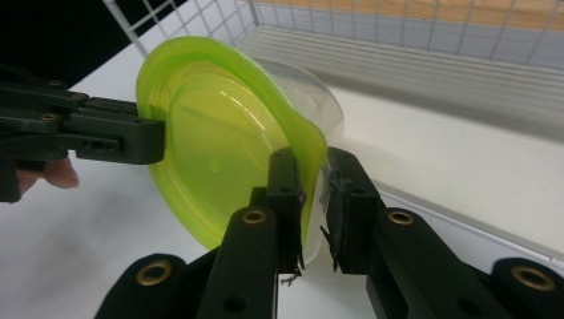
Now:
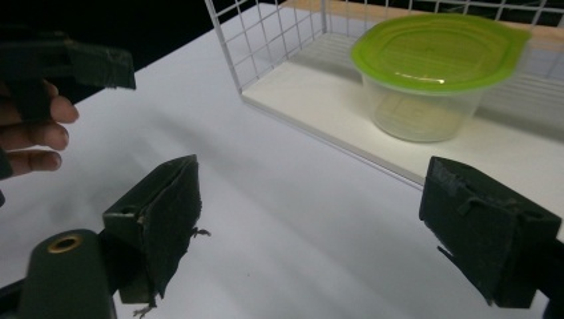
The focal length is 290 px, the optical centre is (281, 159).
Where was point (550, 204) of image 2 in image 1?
[451, 179]
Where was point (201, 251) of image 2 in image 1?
hidden
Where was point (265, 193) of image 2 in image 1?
hidden
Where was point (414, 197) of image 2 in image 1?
hidden
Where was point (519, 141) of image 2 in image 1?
[430, 121]
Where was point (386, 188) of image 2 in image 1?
hidden
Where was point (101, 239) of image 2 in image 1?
on the gripper
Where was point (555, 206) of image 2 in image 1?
[455, 181]
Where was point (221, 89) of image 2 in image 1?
hidden
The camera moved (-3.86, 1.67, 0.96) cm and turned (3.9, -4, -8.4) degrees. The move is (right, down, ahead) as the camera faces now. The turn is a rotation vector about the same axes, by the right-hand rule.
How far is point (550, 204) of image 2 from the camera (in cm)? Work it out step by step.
In image 1: (451, 179)
Lens distortion: small
Without the rotation = (451, 179) rotated by (-3.9, 4, 8.4) degrees = (475, 228)
Shift in x = 475 - 550 = -75 px
Pixels from centre = 475 - 281 = 194 px
Depth = (focal length * move right - pixels from centre * move ahead) / shift = (290 * (-3.86) - 194 * 0.96) / (-75) = (-1119.4 - 186.24) / (-75) = -1305.64 / (-75) = 17.4 cm
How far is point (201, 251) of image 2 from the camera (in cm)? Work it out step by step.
In image 1: hidden, so can't triangulate
Estimated depth: about 21.0 cm
